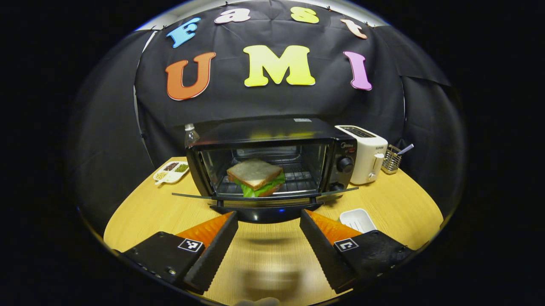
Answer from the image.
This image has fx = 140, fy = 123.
> Give me the depth of the black electric oven at [272, 135]. [mm]
Around 233 millimeters.
> dist the sandwich at [255, 177] to the spot at pixel [241, 92]? [mm]
Around 470 millimeters.
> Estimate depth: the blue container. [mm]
No blue container visible.
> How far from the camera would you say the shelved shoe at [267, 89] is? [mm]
Not in this picture.
> Tell me the distance between the camera and the spot at pixel [219, 121]. [mm]
Around 579 millimeters.
> From the camera's point of view, which is nearer: the spot at pixel [199, 227] or the spot at pixel [176, 225]?
The spot at pixel [199, 227].
